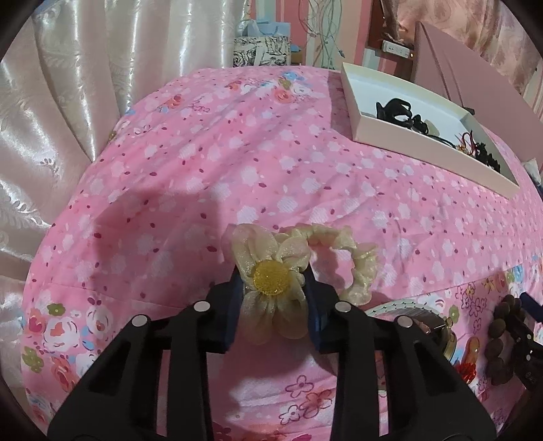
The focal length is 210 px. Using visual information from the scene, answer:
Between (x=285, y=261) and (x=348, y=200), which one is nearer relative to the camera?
(x=285, y=261)

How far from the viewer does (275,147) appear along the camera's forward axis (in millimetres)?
188

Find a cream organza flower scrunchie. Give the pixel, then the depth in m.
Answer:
[272, 279], 0.103 m

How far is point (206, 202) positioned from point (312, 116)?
0.544 ft

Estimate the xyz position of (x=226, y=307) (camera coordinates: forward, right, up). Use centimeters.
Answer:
(7.9, -1.8, -3.8)

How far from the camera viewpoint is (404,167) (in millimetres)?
186

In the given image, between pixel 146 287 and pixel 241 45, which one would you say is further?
pixel 241 45

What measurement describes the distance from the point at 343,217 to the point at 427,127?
22.5 centimetres

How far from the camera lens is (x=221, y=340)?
6.4cm

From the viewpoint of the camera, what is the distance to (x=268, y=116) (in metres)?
0.220

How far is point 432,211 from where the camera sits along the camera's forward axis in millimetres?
154

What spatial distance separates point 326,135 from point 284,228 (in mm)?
125

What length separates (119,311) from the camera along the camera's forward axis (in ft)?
0.320

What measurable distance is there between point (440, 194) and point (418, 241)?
0.078 m

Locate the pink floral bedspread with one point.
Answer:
(204, 163)

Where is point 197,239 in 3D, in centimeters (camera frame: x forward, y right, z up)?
(12.6, -4.6, -1.4)

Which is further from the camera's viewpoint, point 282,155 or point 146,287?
point 282,155

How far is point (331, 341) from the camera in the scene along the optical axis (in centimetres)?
6.4

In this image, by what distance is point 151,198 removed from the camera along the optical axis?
140 mm
